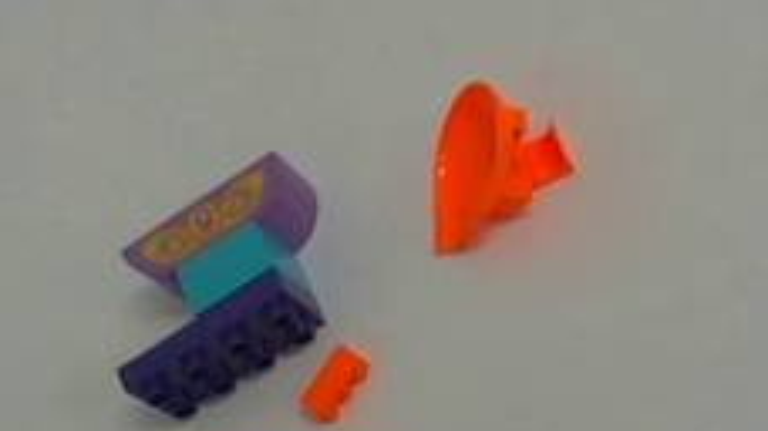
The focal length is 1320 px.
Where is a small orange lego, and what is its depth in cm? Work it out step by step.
Location: (493, 170)
Edges: (444, 124), (515, 214)
Apparent size = √((515 − 444)² + (214 − 124)²) = 115 px
Real size ≈ 3.9 cm
Depth = focal length × real size ÷ apparent size = 1320 × 3.9 ÷ 115 = 44.8 cm
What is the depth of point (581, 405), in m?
0.395
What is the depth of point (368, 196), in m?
0.452
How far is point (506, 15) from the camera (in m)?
0.451
